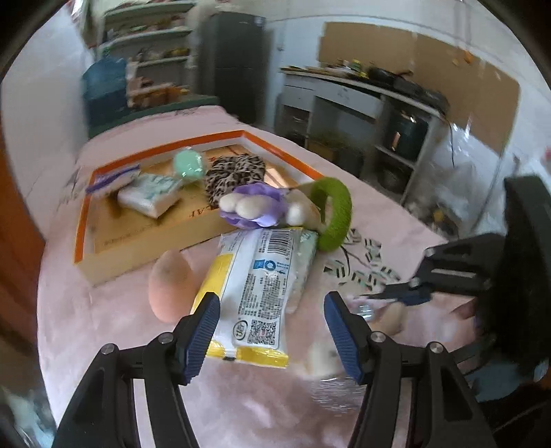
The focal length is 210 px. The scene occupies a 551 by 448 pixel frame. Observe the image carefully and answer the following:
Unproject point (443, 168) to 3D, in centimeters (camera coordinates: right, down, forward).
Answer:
(91.2, -38.5, 81.5)

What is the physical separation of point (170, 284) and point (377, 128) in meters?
1.328

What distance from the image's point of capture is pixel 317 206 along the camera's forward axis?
20.4 cm

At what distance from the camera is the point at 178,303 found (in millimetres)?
134

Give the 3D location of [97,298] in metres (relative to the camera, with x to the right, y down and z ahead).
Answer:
(-0.163, 0.054, 0.139)

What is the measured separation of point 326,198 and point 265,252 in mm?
94

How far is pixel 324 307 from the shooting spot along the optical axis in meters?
0.115

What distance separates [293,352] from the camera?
136 mm

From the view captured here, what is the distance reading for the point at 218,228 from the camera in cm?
20.6

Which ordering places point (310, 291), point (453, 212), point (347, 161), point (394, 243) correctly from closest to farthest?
point (310, 291)
point (394, 243)
point (453, 212)
point (347, 161)

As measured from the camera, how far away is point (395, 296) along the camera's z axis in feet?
0.422

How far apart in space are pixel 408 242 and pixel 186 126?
0.601 m

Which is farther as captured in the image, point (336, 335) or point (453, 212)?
point (453, 212)

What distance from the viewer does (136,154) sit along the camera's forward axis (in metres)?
0.283

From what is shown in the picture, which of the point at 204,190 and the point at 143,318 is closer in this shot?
the point at 143,318

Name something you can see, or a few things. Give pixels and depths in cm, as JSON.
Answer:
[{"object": "tissue pack", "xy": [255, 289], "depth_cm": 12.6}]

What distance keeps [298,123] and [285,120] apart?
114mm

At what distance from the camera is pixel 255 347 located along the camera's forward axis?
0.350 ft
